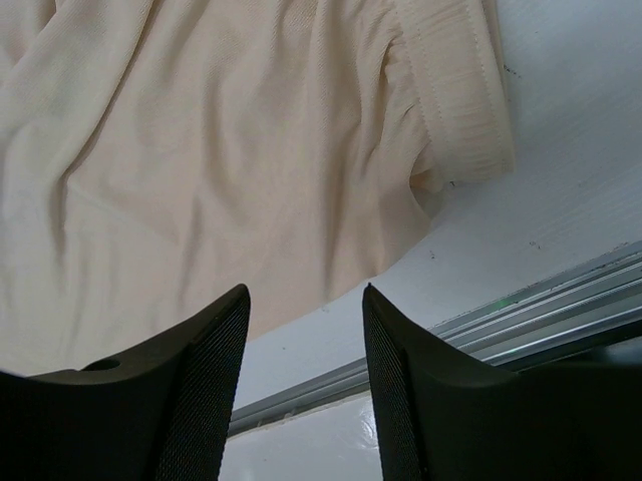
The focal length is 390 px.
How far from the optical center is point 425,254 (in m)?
0.24

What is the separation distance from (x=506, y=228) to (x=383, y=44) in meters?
0.12

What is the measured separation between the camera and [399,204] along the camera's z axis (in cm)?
19.1

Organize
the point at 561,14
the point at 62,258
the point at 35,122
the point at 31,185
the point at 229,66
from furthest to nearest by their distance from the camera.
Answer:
the point at 62,258 > the point at 31,185 > the point at 35,122 > the point at 229,66 > the point at 561,14

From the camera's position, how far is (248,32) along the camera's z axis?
7.45 inches

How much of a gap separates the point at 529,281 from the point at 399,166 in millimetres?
122

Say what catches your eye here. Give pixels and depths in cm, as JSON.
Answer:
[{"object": "rail", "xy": [522, 310], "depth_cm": 25.9}, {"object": "trousers", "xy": [201, 131], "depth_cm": 22.4}]

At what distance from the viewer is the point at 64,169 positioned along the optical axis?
270mm

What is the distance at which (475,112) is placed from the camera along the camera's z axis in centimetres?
15.6

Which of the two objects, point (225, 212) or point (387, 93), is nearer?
point (387, 93)

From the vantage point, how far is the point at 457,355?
0.267 ft

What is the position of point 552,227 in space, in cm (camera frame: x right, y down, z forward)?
(12.4, -1.0, 20.9)

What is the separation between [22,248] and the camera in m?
0.34

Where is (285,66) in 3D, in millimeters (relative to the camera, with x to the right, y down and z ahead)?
(-17, -87, 190)

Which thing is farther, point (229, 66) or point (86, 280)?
point (86, 280)

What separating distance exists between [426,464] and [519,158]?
0.17m

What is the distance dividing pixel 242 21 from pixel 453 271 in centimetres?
18.1

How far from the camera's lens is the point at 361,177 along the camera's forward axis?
0.21m
